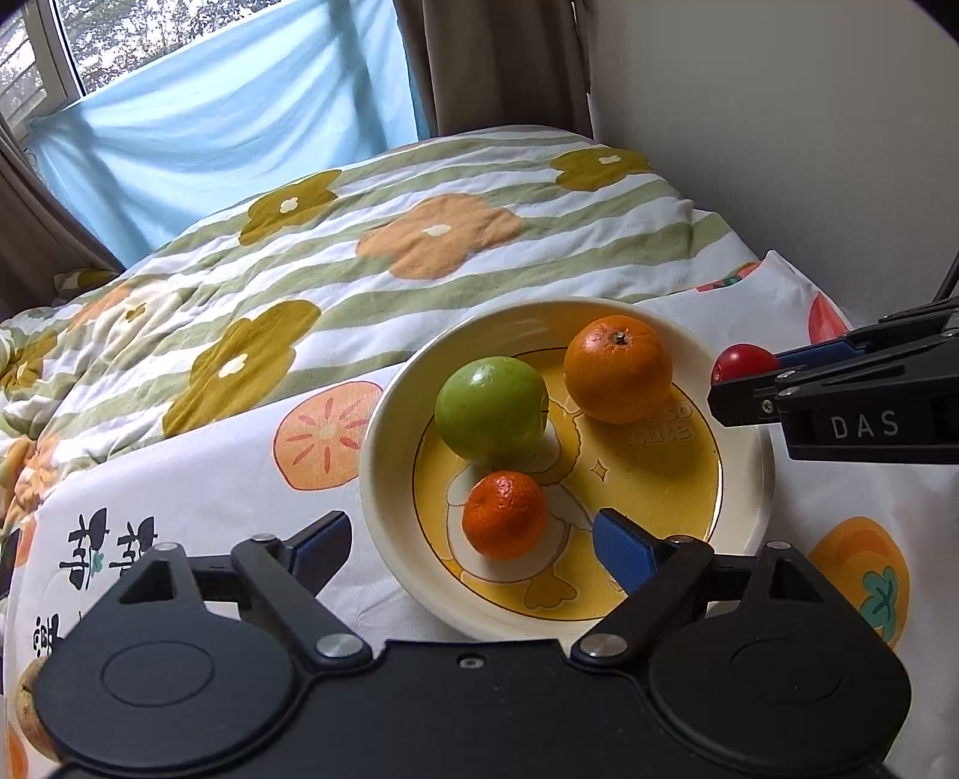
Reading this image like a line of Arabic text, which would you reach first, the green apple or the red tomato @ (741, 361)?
the red tomato
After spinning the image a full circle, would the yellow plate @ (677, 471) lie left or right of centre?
right
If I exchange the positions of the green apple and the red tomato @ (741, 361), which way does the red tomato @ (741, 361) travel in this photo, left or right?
left
